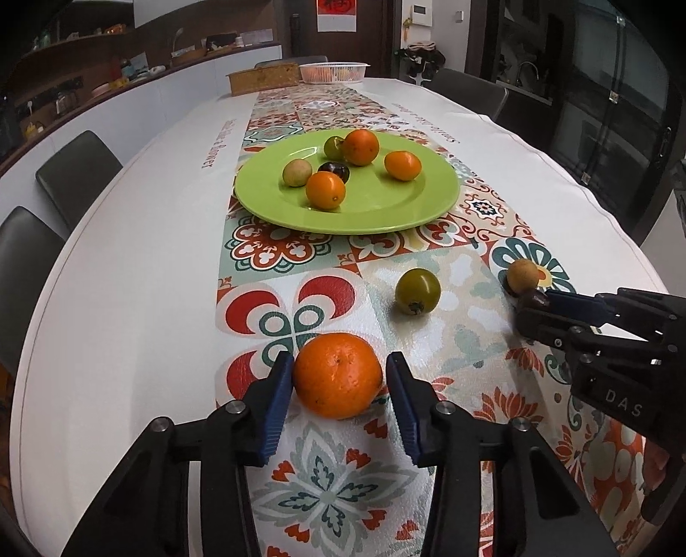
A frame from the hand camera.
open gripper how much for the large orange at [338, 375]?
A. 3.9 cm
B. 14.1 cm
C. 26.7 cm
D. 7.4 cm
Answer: A
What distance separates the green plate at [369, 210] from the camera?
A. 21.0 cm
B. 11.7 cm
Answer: A
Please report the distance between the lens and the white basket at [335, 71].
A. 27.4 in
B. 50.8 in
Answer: A
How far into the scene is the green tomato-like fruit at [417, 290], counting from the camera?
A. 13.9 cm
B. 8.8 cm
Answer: A
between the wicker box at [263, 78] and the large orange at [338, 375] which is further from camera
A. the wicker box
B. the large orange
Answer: A
